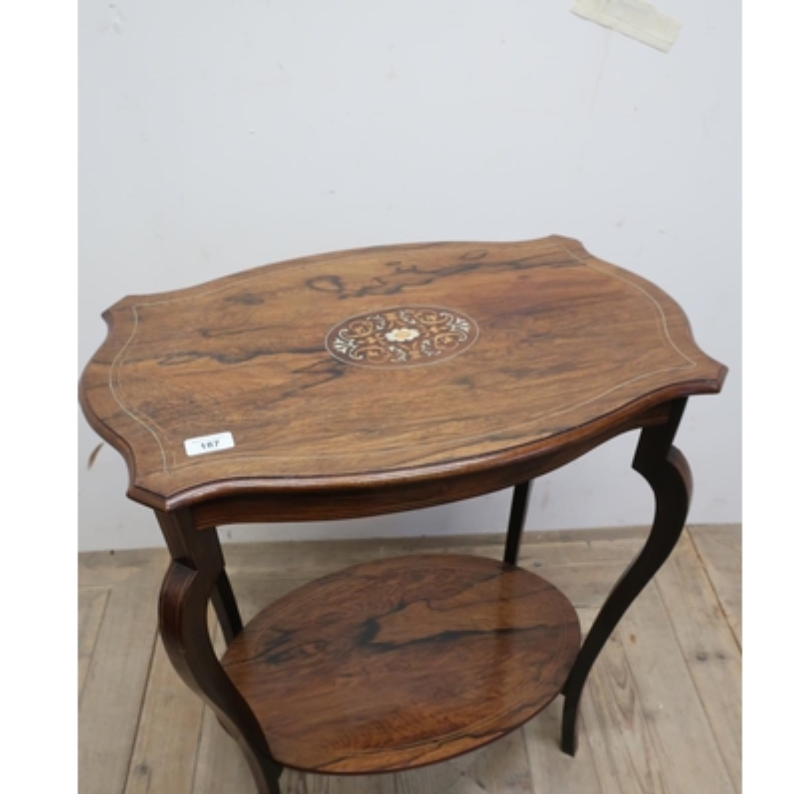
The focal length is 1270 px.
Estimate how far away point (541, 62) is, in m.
1.639
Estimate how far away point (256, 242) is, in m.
1.751
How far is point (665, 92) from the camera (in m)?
1.670
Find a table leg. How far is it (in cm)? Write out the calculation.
Position in the image: (649, 559)
Opposite edges: (565, 751), (681, 399)
Apparent size = √((681 − 565)² + (751 − 399)²) = 371 px
Actual size ≈ 41.1 cm
Depth = focal length × actual size ÷ apparent size = 1270 × 41.1 ÷ 371 = 140.7 cm
